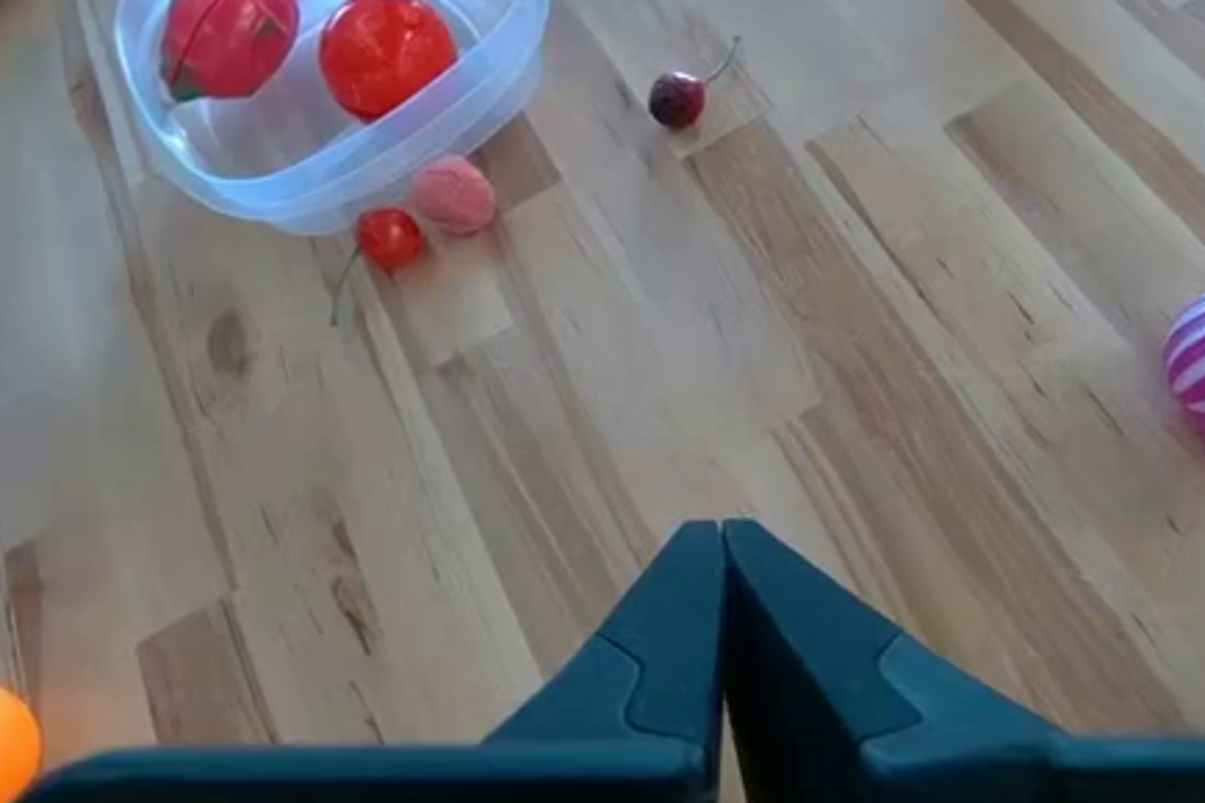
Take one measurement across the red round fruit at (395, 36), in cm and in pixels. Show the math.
Actual size ≈ 5.4 cm
Opposite edges: (331, 85), (433, 8)
Size in pixels = √((433 − 331)² + (85 − 8)²) = 128 px
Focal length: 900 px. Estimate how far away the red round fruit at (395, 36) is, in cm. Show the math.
Depth = focal length × actual size / size in pixels = 900 × 5.4 / 128 = 38.0 cm
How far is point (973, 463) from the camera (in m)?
0.299
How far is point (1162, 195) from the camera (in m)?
0.324
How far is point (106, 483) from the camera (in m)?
0.358
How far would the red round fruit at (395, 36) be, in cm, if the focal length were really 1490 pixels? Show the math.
Depth = focal length × actual size / size in pixels = 1490 × 5.4 / 128 = 62.9 cm
